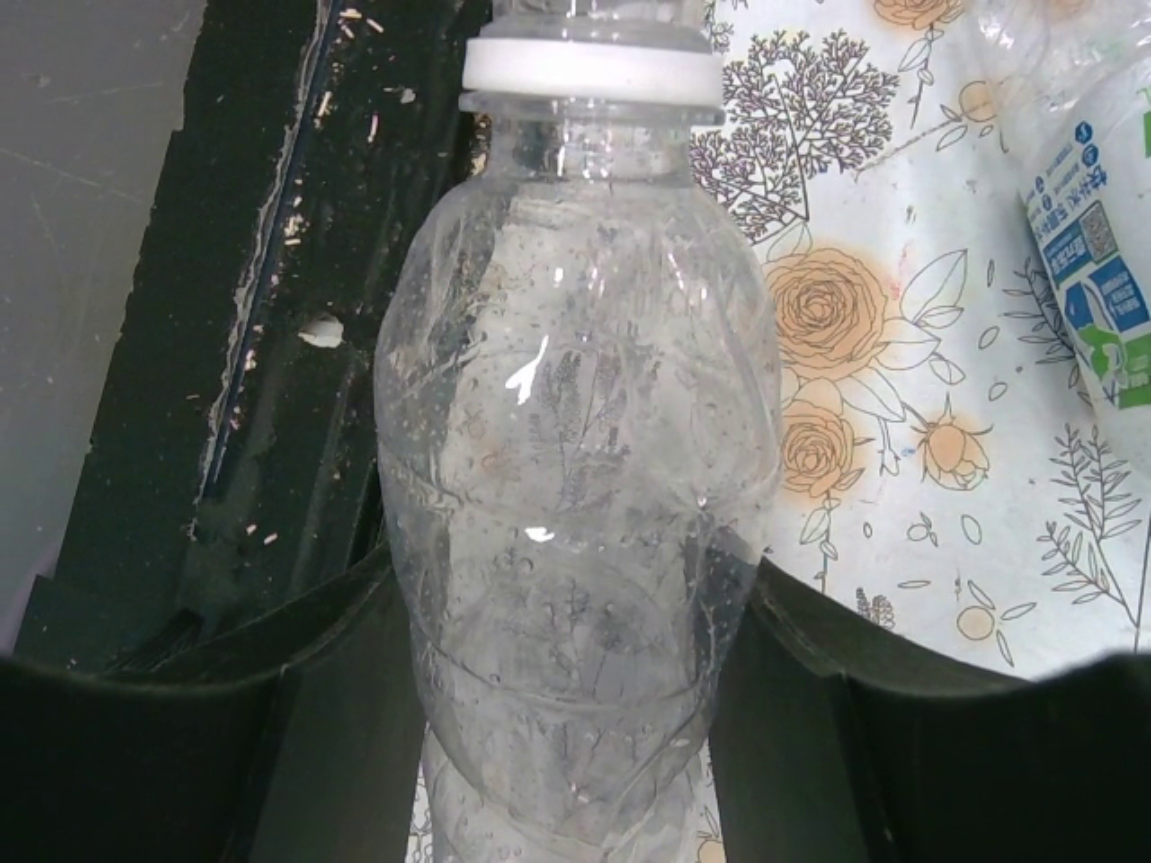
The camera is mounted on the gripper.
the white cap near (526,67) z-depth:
0.07 m
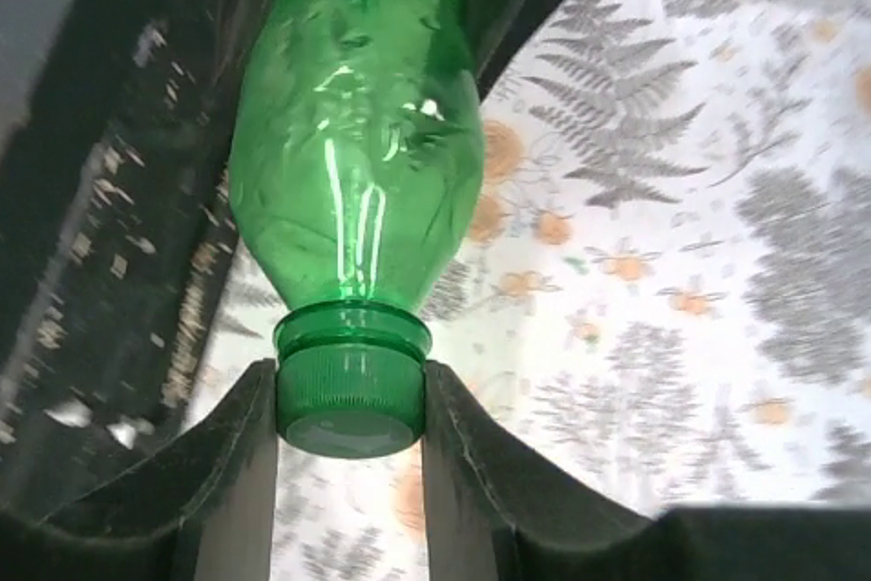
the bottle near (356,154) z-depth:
0.15 m
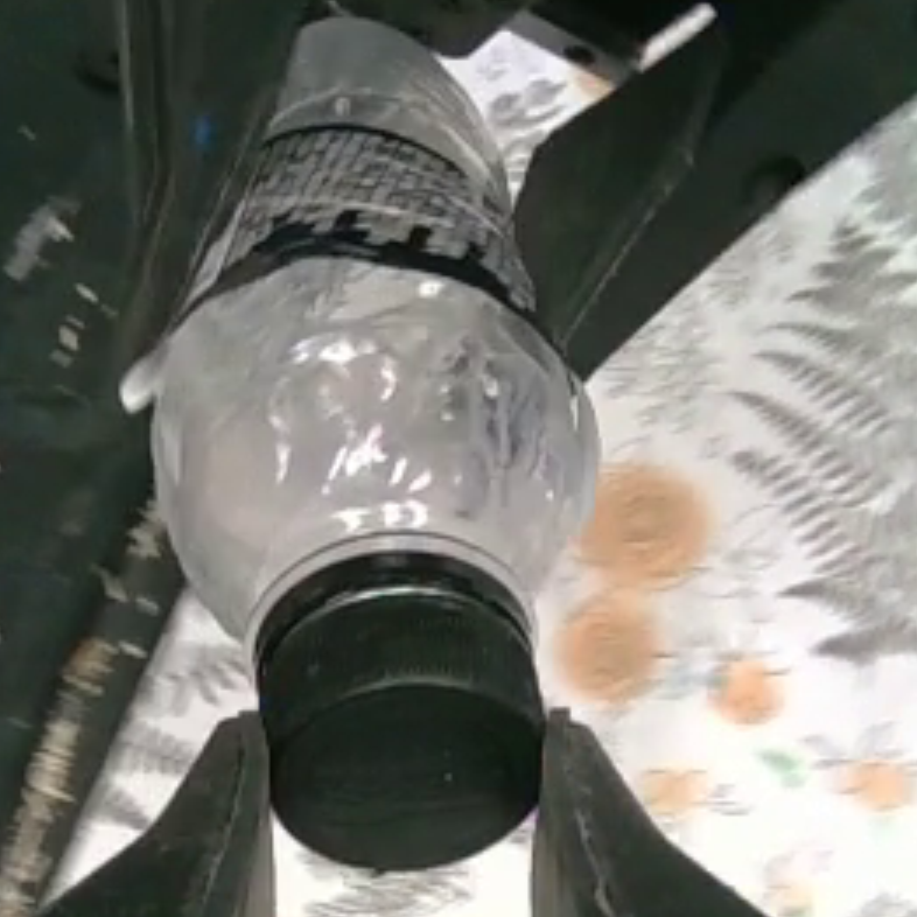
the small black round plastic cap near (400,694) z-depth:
0.13 m
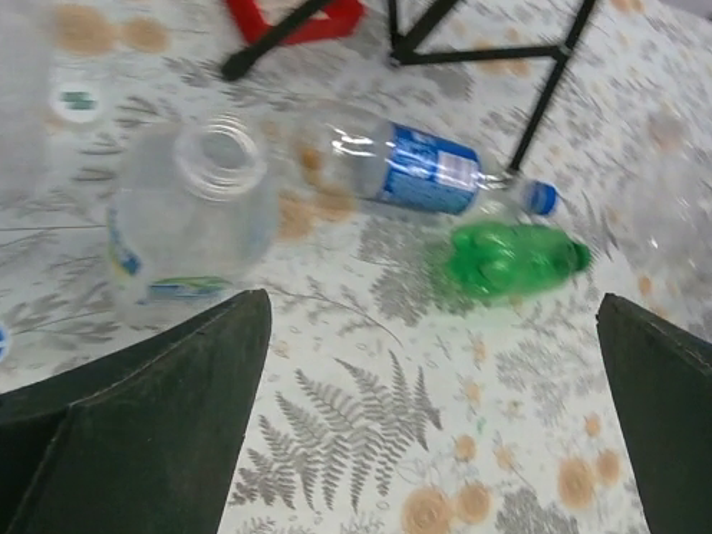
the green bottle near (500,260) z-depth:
0.42 m
